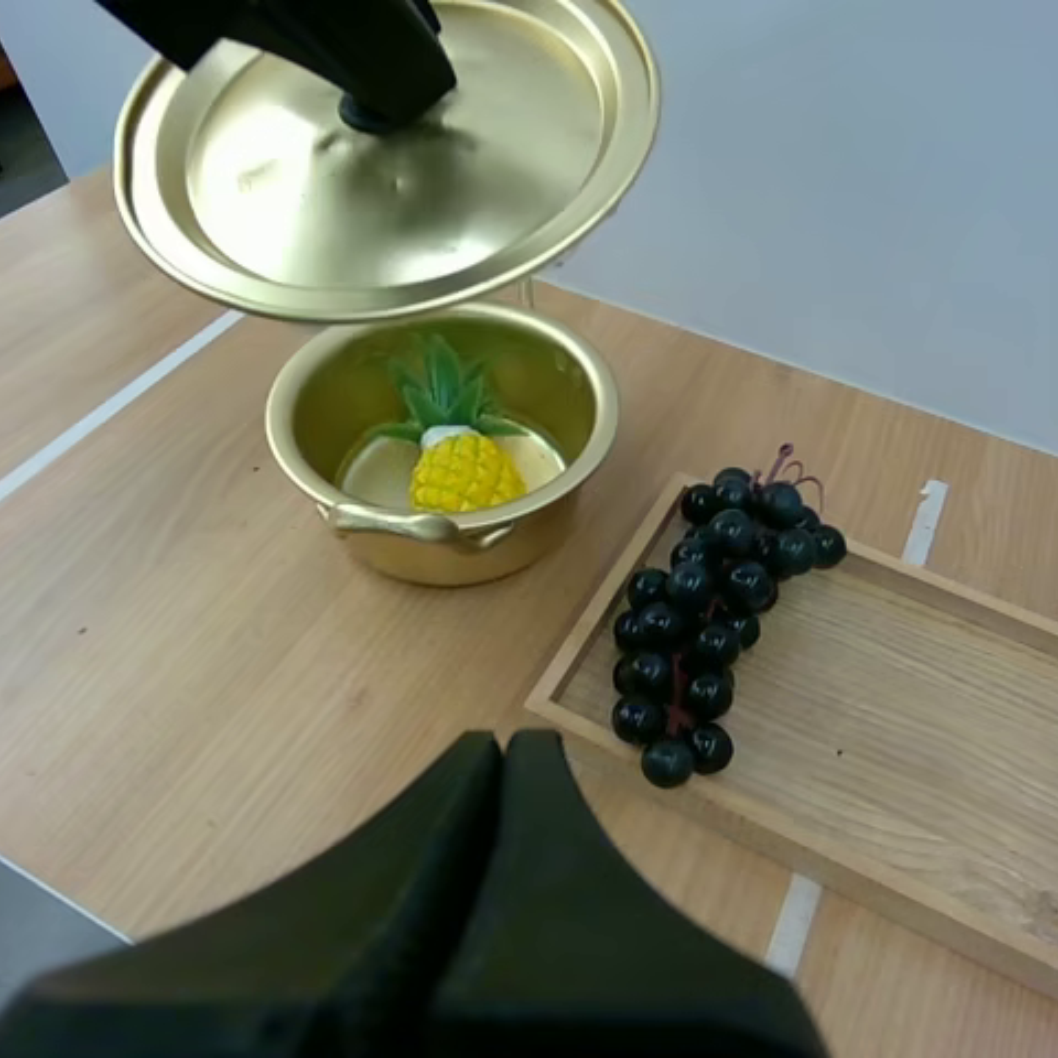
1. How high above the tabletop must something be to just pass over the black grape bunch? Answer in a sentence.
The top of the black grape bunch is 7.2cm above the tabletop.
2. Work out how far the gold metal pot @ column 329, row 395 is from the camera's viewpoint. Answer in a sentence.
The distance from the camera to the gold metal pot @ column 329, row 395 is 43.9cm.
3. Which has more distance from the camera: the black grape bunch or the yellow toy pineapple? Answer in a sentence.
Of the yellow toy pineapple and the black grape bunch, the more distant from the viewpoint is the yellow toy pineapple.
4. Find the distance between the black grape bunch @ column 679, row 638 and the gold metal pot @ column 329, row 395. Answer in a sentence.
The estimated distance from the gold metal pot @ column 329, row 395 to the black grape bunch @ column 679, row 638 is 22.1cm.
